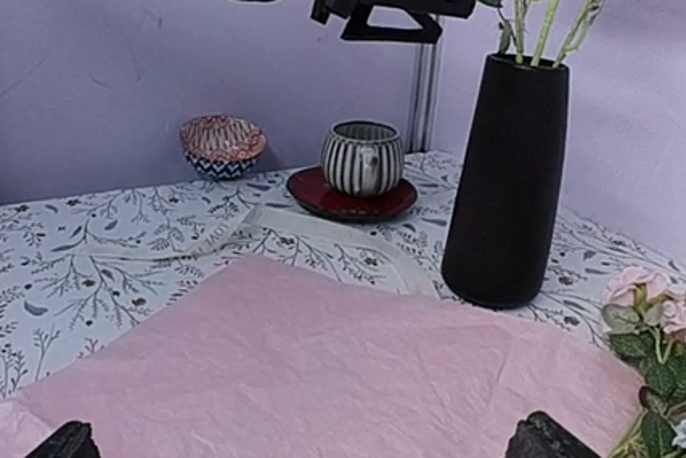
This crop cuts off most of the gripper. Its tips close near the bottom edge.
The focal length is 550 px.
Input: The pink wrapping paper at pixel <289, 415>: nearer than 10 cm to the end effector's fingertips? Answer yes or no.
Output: no
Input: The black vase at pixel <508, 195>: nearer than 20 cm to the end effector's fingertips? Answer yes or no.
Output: no
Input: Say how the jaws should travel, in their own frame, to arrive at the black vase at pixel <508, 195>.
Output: 17.0 cm right / 10.8 cm down / 31.0 cm forward
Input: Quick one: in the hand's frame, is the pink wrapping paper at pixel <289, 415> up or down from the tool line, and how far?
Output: 19.4 cm down
